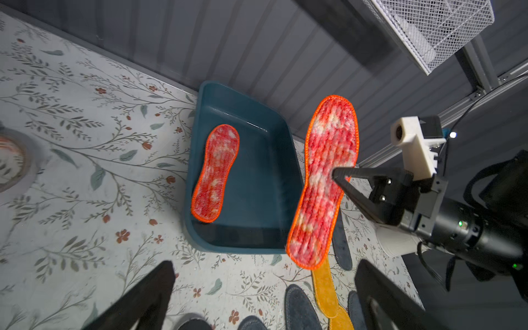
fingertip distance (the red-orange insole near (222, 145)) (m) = 0.35
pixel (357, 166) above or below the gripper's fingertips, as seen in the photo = above
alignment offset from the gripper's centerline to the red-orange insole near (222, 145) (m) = 0.09 to the left, then 0.06 down
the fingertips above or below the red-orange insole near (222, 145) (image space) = below
